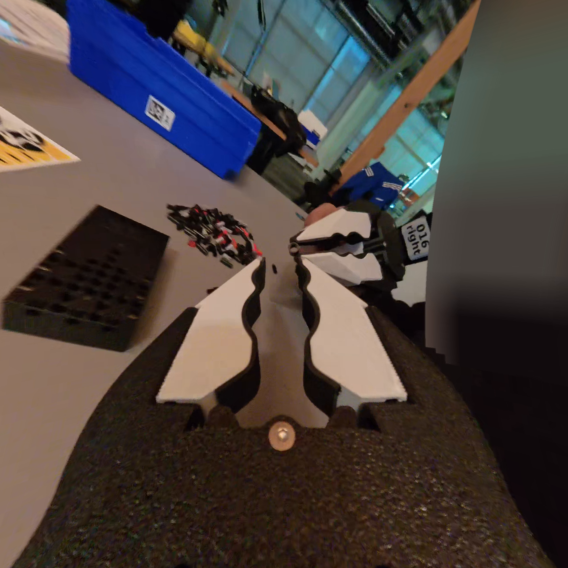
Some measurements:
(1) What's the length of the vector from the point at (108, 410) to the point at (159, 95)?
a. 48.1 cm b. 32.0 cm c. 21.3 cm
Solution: a
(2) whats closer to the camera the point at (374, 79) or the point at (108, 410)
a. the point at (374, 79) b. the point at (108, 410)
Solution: b
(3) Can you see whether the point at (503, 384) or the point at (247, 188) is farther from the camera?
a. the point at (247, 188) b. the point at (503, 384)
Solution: a
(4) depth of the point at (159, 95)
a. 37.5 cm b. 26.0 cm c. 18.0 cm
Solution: a
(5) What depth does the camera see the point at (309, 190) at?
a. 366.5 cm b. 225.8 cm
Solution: b
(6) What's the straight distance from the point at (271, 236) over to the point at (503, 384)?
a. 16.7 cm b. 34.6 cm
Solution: b
